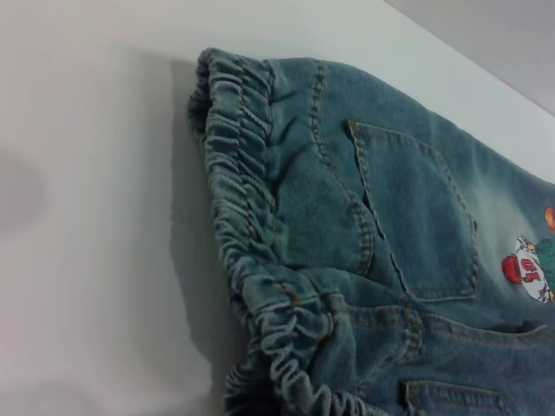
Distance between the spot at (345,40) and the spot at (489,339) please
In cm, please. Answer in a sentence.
The direct distance between the spot at (345,40) and the spot at (489,339) works out to 24.0 cm.
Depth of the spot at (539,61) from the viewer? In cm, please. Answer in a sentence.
Relative to the camera, the spot at (539,61) sits at a depth of 57.0 cm.
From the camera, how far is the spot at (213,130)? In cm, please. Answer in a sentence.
Along the camera's viewing axis, the spot at (213,130) is 26.0 cm out.
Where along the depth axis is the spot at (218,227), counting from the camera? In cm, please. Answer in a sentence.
The spot at (218,227) appears at a camera distance of 25.0 cm.
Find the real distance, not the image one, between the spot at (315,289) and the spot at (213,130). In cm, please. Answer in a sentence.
The vector from the spot at (315,289) to the spot at (213,130) has a length of 9.3 cm.
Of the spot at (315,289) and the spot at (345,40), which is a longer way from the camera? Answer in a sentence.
Given the spot at (315,289) and the spot at (345,40), the farther one from the lens is the spot at (345,40).
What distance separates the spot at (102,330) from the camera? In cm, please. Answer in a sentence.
The distance from the camera to the spot at (102,330) is 21.1 cm.
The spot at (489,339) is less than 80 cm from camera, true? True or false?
true
